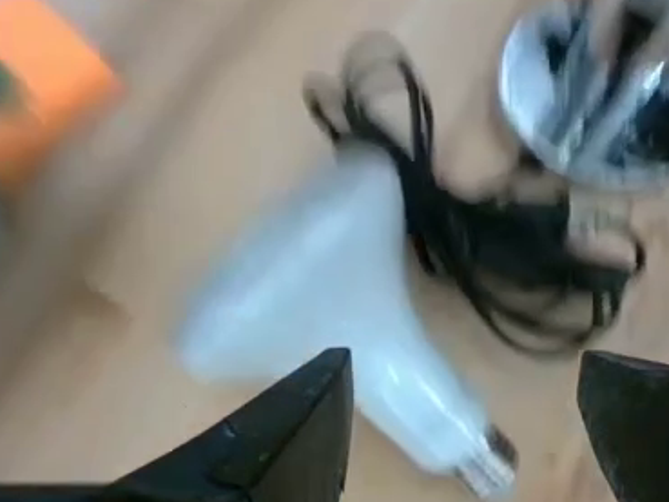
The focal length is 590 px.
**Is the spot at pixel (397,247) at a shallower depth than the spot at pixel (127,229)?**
yes

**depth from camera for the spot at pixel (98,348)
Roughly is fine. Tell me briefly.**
The spot at pixel (98,348) has a depth from the camera of 23 cm.

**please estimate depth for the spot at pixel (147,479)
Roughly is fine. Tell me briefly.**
The camera is separated from the spot at pixel (147,479) by 6 cm.

